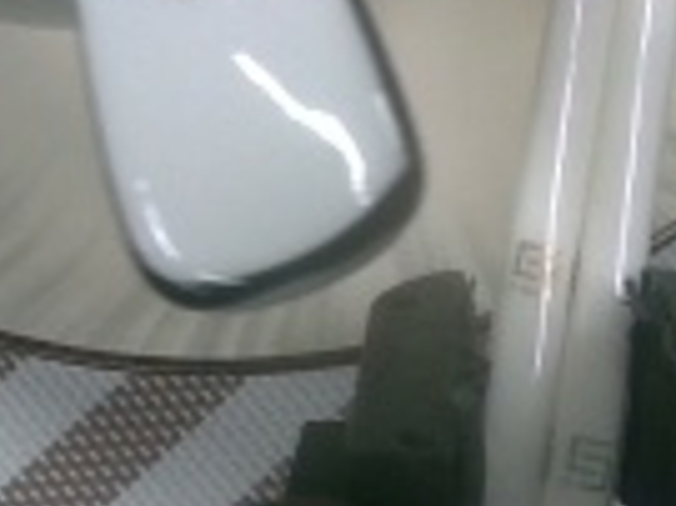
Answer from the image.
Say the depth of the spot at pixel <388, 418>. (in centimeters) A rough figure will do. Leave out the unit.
8

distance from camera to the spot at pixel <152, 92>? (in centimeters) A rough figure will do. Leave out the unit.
7

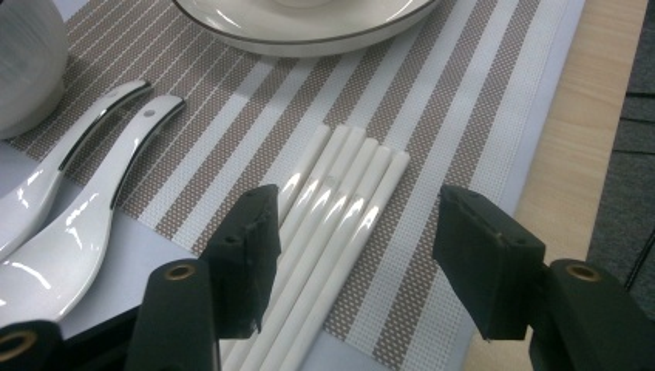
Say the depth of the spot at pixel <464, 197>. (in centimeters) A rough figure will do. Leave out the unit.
9

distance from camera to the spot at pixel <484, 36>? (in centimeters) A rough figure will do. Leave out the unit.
20

